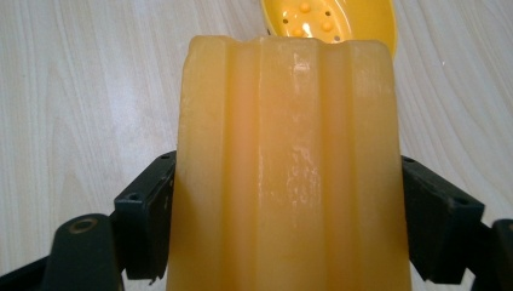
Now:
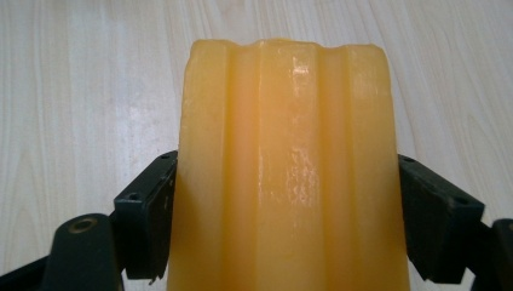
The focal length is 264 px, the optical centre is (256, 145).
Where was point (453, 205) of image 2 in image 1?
on the gripper
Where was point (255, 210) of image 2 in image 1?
moved
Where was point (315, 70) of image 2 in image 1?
moved
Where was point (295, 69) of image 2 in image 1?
moved
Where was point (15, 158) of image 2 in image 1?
[45, 80]
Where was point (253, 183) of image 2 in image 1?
moved
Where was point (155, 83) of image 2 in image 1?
[175, 0]
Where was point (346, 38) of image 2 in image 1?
out of view
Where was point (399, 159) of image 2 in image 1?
on the gripper
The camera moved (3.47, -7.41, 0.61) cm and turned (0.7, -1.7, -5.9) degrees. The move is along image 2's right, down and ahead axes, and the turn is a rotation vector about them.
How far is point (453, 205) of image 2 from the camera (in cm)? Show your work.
Same point in image 1: it moves with the camera, so can't triangulate
Depth by eye: about 6.1 cm
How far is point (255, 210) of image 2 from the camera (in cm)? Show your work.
Same point in image 1: it moved, so can't triangulate
Depth by eye: about 7.5 cm
